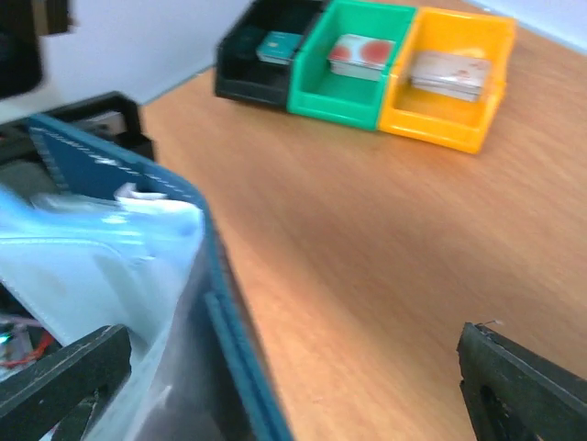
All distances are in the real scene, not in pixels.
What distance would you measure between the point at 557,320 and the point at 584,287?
1.84 inches

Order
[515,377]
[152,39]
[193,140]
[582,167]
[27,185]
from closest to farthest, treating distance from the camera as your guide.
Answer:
[515,377] < [27,185] < [582,167] < [193,140] < [152,39]

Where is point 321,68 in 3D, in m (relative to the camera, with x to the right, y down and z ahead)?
(0.044, -0.213, 0.513)

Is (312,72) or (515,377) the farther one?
(312,72)

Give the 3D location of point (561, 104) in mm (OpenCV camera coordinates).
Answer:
(349, -146, 460)

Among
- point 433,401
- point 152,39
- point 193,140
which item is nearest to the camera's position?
point 433,401

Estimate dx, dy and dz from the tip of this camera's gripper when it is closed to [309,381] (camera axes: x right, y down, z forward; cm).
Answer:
(1.7, 11.9, 24.1)

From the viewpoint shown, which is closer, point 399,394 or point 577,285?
point 399,394

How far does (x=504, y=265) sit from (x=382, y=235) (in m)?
0.125

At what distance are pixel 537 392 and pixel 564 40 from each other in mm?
646

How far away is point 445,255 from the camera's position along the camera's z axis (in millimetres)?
380

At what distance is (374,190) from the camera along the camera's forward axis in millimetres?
433

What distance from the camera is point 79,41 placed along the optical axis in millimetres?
527

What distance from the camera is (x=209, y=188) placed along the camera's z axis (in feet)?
1.537

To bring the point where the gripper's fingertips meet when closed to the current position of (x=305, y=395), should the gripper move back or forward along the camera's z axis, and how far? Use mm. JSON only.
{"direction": "forward", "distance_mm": 235}

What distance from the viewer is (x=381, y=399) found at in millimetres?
321

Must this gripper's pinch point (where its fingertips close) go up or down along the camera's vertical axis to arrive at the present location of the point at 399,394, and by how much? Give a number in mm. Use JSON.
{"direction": "down", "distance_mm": 124}

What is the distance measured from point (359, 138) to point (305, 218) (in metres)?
0.138

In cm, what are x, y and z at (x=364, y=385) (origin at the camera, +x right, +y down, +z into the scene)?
(6.7, 15.3, 32.8)

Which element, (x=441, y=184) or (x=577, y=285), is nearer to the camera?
(x=577, y=285)

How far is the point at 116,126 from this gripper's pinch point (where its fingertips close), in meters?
0.127

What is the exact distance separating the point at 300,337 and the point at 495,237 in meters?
0.232

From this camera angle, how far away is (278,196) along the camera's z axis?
0.448 m

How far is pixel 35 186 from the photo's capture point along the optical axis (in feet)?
0.380

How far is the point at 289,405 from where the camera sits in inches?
12.90

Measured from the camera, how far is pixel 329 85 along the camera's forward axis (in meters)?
0.525

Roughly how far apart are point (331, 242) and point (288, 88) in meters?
0.210
